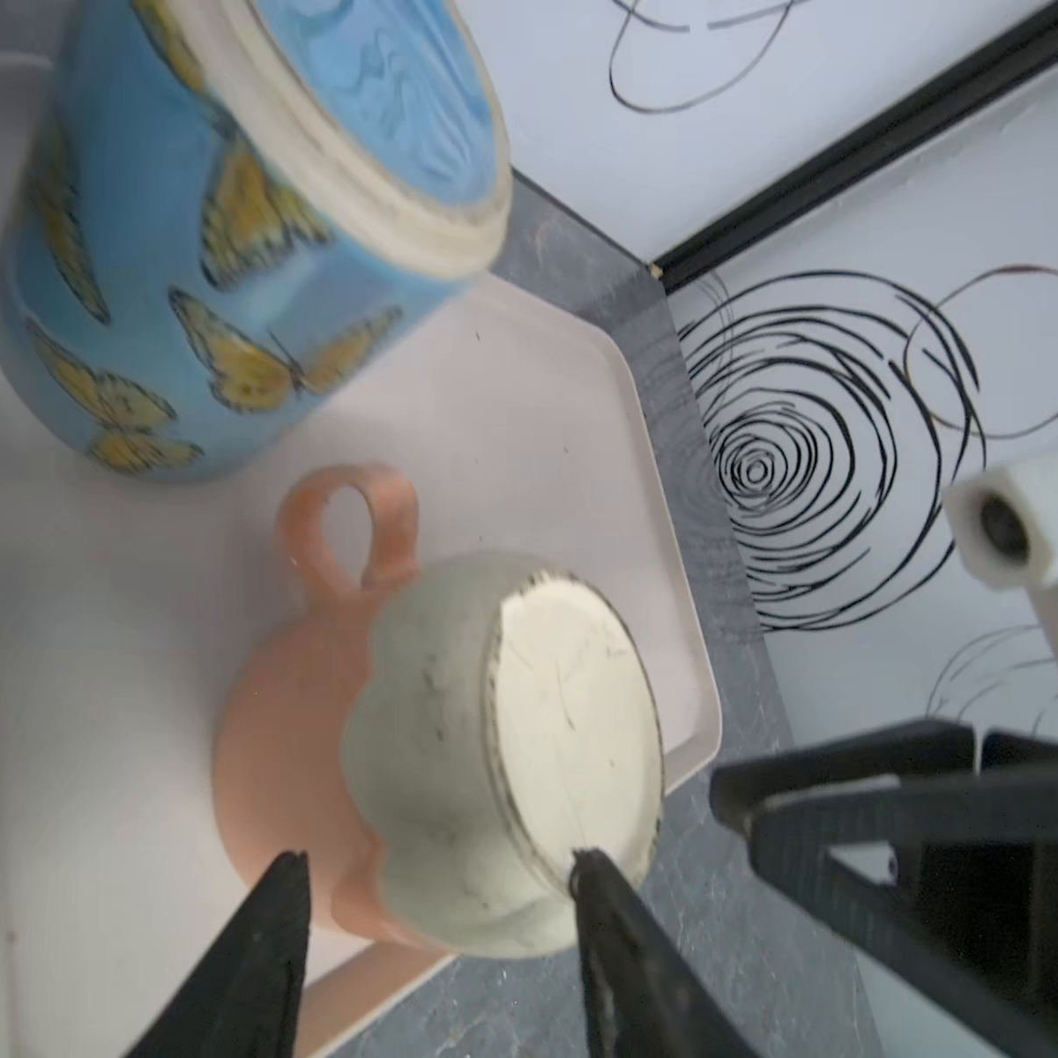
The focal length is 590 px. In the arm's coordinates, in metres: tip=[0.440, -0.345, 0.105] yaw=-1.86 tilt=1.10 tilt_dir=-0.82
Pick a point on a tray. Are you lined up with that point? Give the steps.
Tray: pixel (518, 393)
Spot straight below the gripper: (185, 860)
Error right in the picture ~ 0.149 m
Error up in the picture ~ 0.211 m
Picture right, in the arm's axes = (cos(yaw), sin(yaw)) = (cos(-1.86), sin(-1.86)) = (-0.285, -0.958)
Picture up, in the arm's axes = (-sin(yaw), cos(yaw)) = (0.958, -0.285)
Move = error right * picture right + error up * picture up = 0.149 * (-0.285, -0.958) + 0.211 * (0.958, -0.285) = (0.160, -0.203) m
Goal = tip + move = (0.440, -0.345) + (0.160, -0.203) = (0.600, -0.548) m
Length of the move = sqrt(0.160**2 + (-0.203)**2) = 0.258 m
Lined up (within 0.02 m)? 0.258 >= 0.02, so no
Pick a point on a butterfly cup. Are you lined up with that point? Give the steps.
Butterfly cup: pixel (190, 302)
Spot straight below the gripper: (185, 860)
Error right in the picture ~ -0.047 m
Error up in the picture ~ 0.094 m
Picture right, in the arm's axes = (cos(yaw), sin(yaw)) = (cos(-1.86), sin(-1.86)) = (-0.285, -0.958)
Picture up, in the arm's axes = (-sin(yaw), cos(yaw)) = (0.958, -0.285)
Move = error right * picture right + error up * picture up = -0.047 * (-0.285, -0.958) + 0.094 * (0.958, -0.285) = (0.103, 0.018) m
Goal = tip + move = (0.440, -0.345) + (0.103, 0.018) = (0.543, -0.327) m
Length of the move = sqrt(0.103**2 + 0.018**2) = 0.105 m
Lined up (within 0.02 m)? 0.105 >= 0.02, so no
